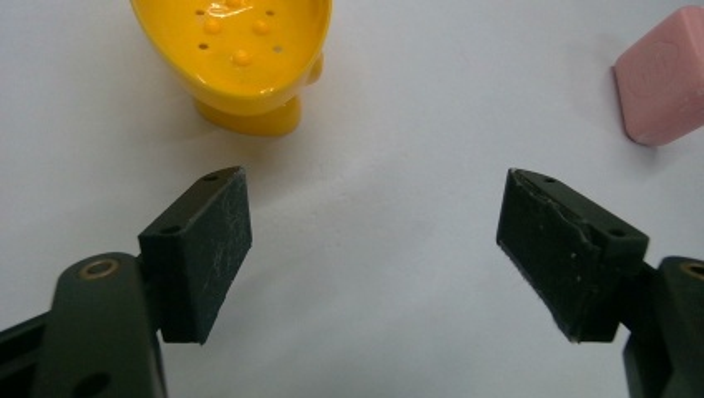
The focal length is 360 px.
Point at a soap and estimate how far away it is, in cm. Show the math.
Pixel: (663, 78)
Edges: (658, 25), (658, 145)
Apparent size = 145 - 25 = 120 px
True size ≈ 8.0 cm
Distance from the camera = focal length × true size / apparent size = 360 × 8.0 / 120 = 24.0 cm
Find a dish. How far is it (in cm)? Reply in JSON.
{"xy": [241, 57], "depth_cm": 15.5}
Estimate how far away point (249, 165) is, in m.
0.163
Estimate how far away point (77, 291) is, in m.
0.063
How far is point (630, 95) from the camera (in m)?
0.240
